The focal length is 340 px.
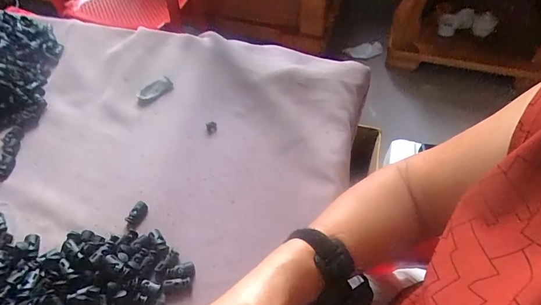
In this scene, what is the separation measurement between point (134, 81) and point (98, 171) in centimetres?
17.9

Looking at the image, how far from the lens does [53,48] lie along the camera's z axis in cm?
60.0

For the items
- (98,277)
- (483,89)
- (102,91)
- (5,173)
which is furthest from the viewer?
(483,89)

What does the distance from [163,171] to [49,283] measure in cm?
16.5

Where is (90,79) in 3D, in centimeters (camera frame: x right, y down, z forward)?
(-29.4, -11.9, 54.8)

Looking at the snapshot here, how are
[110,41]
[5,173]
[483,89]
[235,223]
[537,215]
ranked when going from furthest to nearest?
[483,89] → [110,41] → [5,173] → [235,223] → [537,215]

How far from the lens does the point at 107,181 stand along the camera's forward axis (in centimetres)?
41.9

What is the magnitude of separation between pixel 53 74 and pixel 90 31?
12.5 centimetres

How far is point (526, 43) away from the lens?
131.8 cm

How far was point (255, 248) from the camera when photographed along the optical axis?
1.197ft

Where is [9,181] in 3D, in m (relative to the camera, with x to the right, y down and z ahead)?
(-0.331, 0.037, 0.424)

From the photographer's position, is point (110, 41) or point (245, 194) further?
point (110, 41)

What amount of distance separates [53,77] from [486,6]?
1.403 m

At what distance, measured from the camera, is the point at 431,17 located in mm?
1205

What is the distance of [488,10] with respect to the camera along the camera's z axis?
124.2 centimetres

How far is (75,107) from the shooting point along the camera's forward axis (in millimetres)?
510

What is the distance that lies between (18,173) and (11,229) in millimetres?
84

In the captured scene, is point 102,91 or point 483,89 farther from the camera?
point 483,89

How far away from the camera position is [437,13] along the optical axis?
1.198m

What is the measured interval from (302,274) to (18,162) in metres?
0.404

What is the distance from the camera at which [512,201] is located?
21.5 centimetres

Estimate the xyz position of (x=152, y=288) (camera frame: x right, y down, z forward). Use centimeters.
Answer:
(-11.6, 13.4, 33.0)

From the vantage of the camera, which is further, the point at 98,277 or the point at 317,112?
the point at 317,112
